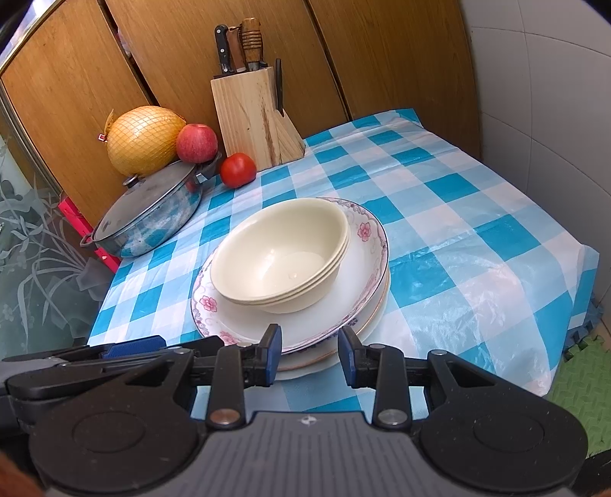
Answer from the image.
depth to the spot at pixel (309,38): 478 millimetres.
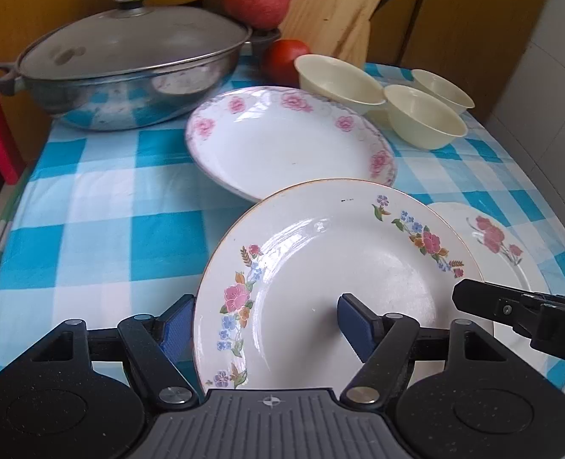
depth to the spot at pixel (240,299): 150 millimetres.
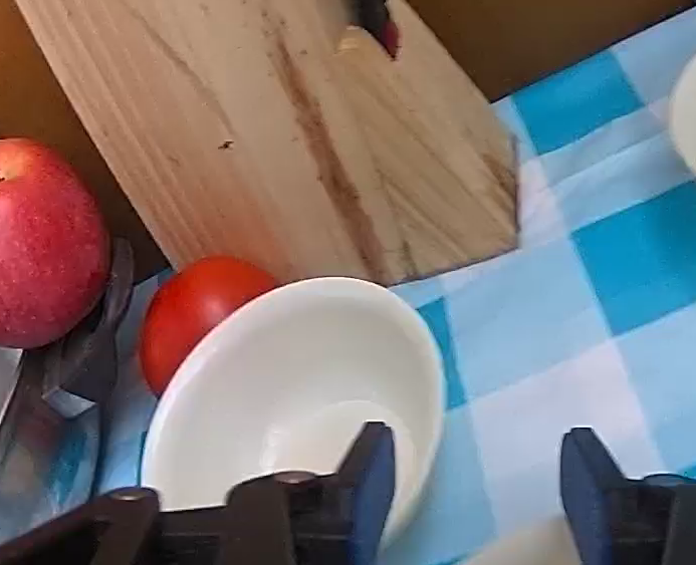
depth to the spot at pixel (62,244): 269 millimetres.
